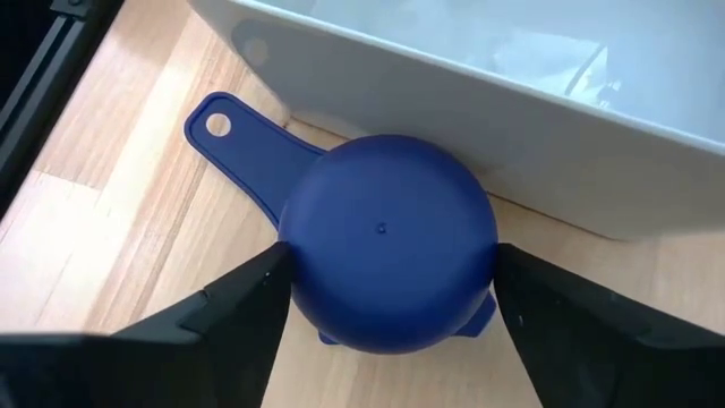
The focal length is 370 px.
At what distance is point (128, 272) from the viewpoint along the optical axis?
5.94 inches

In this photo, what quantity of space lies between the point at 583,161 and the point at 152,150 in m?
0.168

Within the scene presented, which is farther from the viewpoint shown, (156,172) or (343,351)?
(156,172)

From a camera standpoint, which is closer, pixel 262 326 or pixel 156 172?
pixel 262 326

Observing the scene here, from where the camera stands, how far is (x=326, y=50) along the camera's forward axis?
8.8 centimetres

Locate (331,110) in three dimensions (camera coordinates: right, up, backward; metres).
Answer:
(-0.011, 0.032, -0.127)

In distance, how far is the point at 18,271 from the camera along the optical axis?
15.6 centimetres

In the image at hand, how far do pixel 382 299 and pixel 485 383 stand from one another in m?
0.063

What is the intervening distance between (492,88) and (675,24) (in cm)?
13.7

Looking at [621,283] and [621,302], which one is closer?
[621,302]

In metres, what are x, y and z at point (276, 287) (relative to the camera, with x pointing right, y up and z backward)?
(-0.021, -0.020, -0.087)

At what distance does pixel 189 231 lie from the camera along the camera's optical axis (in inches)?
6.01

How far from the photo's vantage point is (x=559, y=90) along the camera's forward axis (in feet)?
0.488

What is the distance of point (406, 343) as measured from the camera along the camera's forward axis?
0.310 feet

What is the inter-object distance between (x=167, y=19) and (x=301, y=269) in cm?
16.2

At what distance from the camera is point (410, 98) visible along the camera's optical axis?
0.307ft

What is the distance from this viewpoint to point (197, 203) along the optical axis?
0.156m
